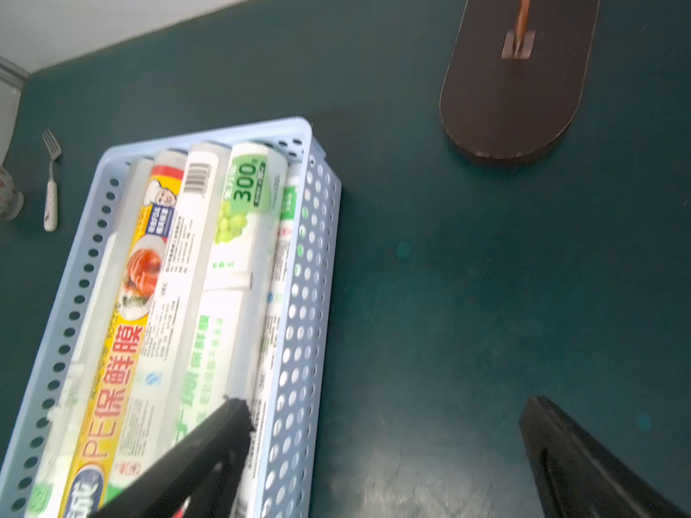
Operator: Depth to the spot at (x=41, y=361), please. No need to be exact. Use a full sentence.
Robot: From the lens, the spot at (x=41, y=361) is about 12 in away.
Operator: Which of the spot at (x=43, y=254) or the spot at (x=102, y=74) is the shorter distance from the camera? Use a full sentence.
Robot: The spot at (x=43, y=254) and the spot at (x=102, y=74) differ in depth, and the closer of them is the spot at (x=43, y=254).
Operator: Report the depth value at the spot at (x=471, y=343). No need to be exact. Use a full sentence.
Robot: The spot at (x=471, y=343) appears at a camera distance of 9 in.
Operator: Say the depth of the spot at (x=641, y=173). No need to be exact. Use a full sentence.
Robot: The spot at (x=641, y=173) lies at roughly 8 in from the camera.
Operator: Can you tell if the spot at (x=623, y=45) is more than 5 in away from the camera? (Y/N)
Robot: Y
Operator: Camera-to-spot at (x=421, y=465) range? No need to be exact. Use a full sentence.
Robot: As far as I can tell, the spot at (x=421, y=465) is 9 in from the camera.
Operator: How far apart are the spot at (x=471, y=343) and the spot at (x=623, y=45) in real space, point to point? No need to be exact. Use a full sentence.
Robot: Taking depth into account, the spot at (x=471, y=343) and the spot at (x=623, y=45) are 11 in apart.
